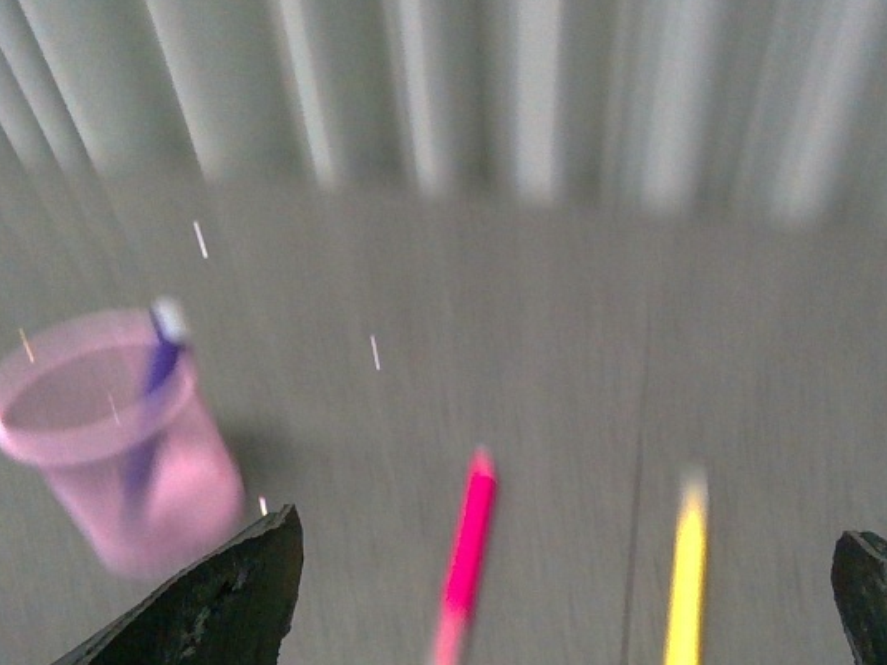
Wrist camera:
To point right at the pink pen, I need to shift 32 mm to the left and 162 mm down.
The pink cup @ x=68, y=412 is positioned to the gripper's left.
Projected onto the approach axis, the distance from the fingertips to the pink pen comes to 174 mm.
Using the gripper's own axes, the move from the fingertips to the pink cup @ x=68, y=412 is 229 mm to the left, 99 mm down and 198 mm forward.
